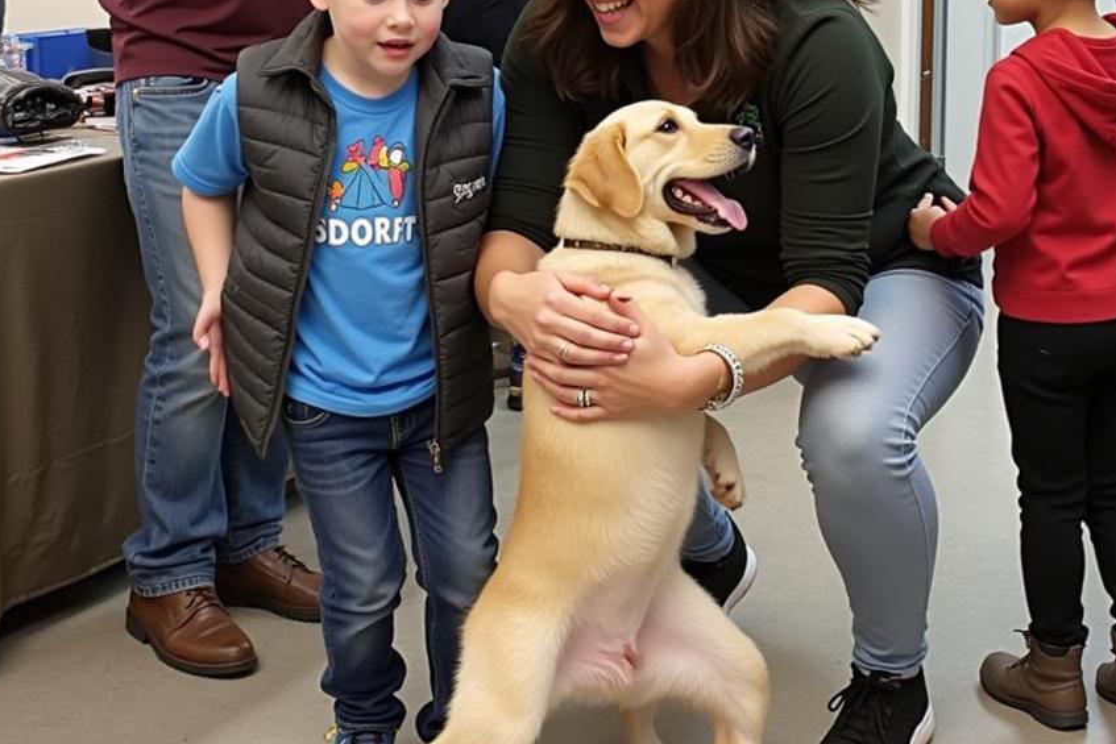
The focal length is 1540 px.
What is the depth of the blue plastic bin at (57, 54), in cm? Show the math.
Endpoints: (25, 55), (96, 56)
Actual size ~ 16.2 cm
Apparent size = sqrt((96 - 25)**2 + (56 - 55)**2) = 71 px
Distance = focal length * actual size / apparent size = 1540 * 16.2 / 71 = 351.4 cm
